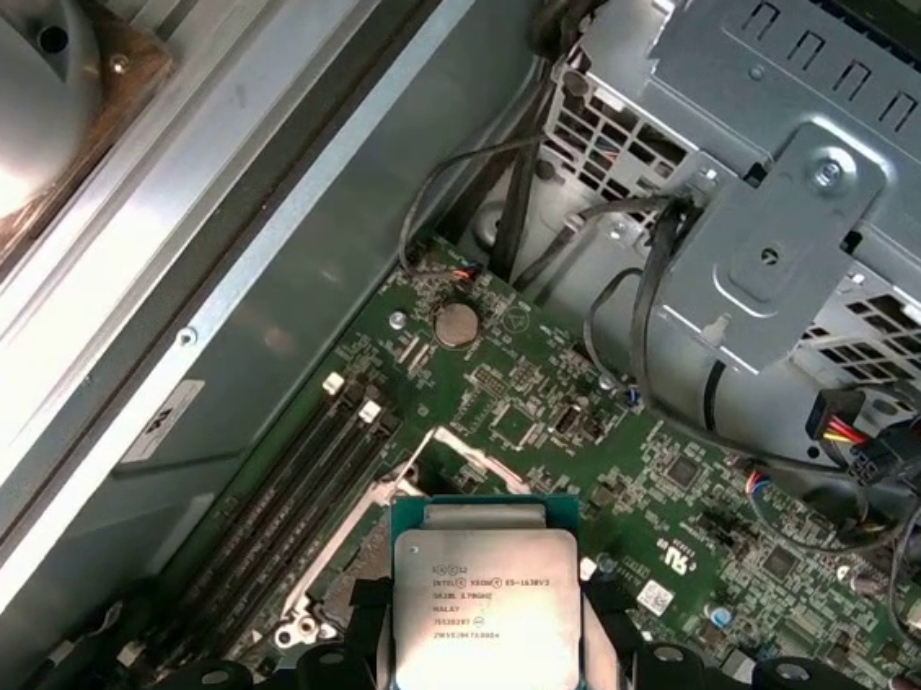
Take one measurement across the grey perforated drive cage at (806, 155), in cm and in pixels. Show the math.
Real size: about 12.2 cm
Opposite edges: (689, 331), (879, 46)
Apparent size = sqrt((879 - 689)^2 + (331 - 46)^2) = 343 px
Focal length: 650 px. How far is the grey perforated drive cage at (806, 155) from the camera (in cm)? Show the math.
Distance = focal length * real size / apparent size = 650 * 12.2 / 343 = 23.1 cm
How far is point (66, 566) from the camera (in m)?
0.208
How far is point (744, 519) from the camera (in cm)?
29.0
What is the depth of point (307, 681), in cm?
9.9
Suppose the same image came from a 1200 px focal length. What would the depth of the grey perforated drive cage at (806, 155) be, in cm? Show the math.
Distance = focal length * real size / apparent size = 1200 * 12.2 / 343 = 42.7 cm
